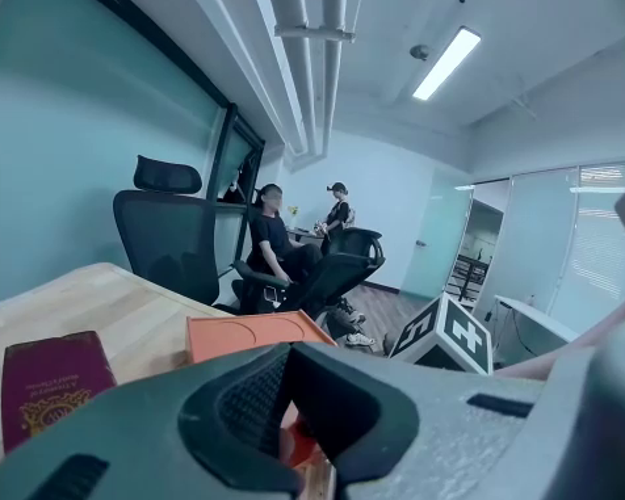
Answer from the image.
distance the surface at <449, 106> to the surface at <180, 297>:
4.28 meters
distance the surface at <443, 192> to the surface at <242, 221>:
3.36 meters
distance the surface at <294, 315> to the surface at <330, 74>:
1.53 meters
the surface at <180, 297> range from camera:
0.46 meters
